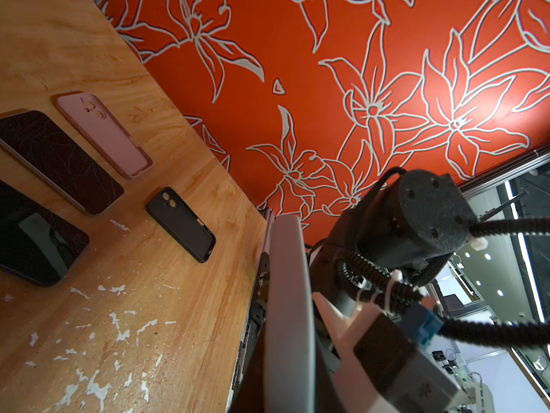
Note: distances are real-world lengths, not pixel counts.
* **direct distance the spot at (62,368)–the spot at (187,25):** 71 centimetres
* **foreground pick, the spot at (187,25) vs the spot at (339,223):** The spot at (339,223)
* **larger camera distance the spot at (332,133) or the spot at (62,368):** The spot at (332,133)
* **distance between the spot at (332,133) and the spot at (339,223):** 54 centimetres
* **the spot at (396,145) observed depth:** 71 centimetres
